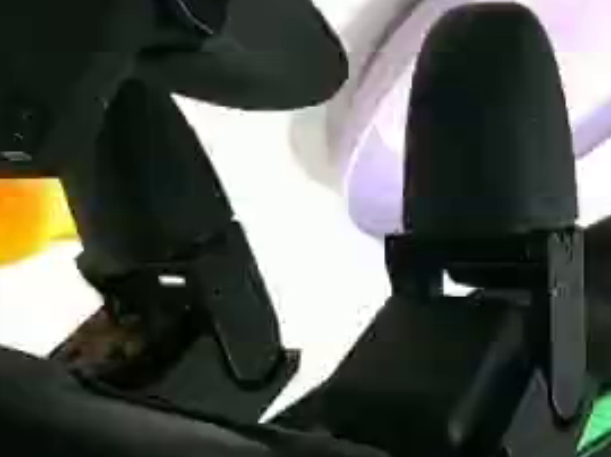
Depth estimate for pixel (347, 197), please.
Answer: It's about 31.9 cm away.
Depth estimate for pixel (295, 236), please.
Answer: It's about 39.7 cm away.
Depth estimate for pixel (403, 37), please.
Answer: It's about 27.9 cm away.
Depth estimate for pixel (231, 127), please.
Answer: It's about 29.6 cm away.
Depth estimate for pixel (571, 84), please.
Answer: It's about 40.0 cm away.
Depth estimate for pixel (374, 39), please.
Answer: It's about 29.2 cm away.
